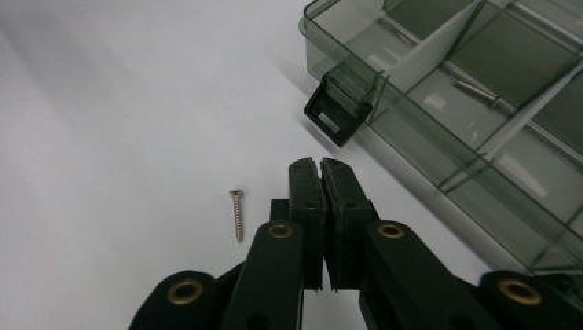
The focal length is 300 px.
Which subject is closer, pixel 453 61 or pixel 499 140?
pixel 499 140

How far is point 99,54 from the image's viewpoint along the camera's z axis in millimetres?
187

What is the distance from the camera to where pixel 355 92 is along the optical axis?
0.129 m

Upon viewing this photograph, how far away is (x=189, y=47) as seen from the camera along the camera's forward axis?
7.25 inches

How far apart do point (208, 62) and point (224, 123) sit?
44 mm

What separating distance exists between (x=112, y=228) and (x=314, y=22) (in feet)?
0.444

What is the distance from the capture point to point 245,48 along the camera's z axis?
18.1 centimetres

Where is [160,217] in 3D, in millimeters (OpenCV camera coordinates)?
(-64, 26, 145)

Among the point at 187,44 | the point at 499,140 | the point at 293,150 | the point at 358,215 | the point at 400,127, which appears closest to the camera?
the point at 358,215

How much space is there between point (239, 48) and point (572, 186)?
18.6 centimetres

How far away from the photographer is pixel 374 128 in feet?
0.482

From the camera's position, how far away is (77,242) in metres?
0.143

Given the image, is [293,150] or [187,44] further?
[187,44]

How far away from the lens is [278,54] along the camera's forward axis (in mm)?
178

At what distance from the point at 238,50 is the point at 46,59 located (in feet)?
0.407

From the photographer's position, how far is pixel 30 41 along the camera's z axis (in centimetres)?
19.5

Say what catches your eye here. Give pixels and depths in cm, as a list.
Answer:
- small screw [238,213]: 14.2 cm

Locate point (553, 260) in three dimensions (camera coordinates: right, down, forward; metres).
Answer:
(0.093, 0.034, 0.105)
